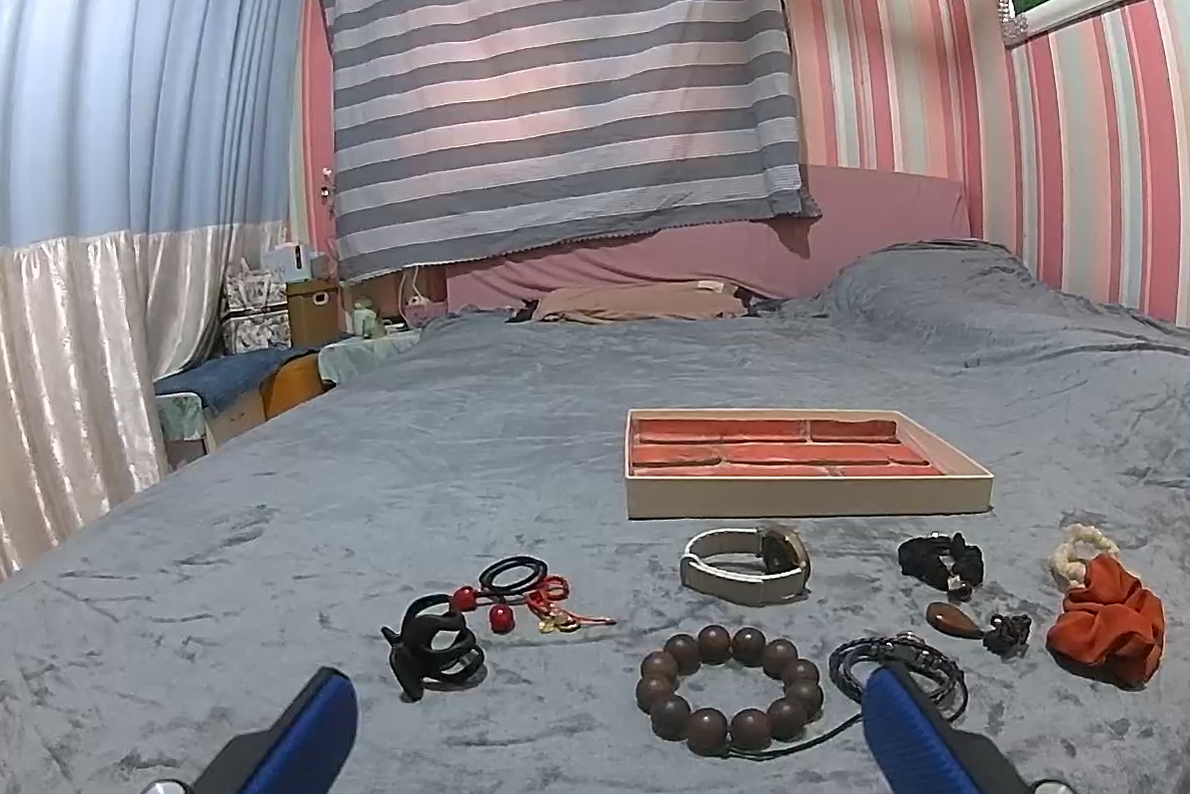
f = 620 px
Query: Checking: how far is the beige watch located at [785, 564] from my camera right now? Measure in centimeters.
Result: 38.7cm
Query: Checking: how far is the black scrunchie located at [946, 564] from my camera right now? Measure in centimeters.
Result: 40.4cm
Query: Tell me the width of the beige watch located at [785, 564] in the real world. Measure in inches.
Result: 3.2in
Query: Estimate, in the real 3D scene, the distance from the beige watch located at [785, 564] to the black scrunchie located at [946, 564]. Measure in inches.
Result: 5.4in
